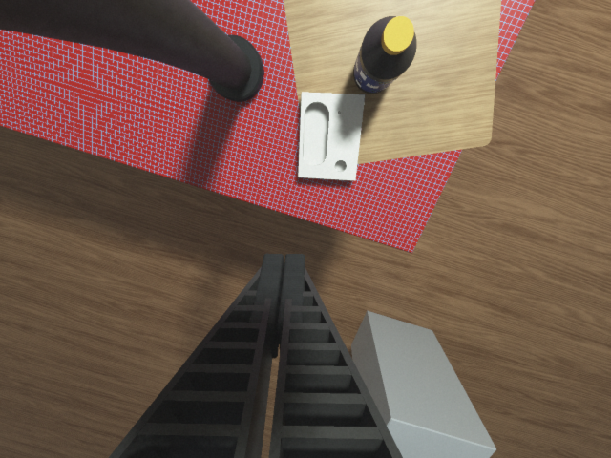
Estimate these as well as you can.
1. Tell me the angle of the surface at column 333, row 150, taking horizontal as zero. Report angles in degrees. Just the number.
0
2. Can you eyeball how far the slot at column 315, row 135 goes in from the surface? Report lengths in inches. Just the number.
0.7
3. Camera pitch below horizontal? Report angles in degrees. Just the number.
70
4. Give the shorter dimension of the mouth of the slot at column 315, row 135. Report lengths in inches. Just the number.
1.6
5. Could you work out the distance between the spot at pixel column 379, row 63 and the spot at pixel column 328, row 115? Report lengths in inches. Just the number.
5.4
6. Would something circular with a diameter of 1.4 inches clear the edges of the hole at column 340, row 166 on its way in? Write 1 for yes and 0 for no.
0
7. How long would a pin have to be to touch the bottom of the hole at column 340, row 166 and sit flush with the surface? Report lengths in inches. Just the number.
0.7
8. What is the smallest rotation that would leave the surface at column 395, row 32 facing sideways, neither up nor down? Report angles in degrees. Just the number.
90
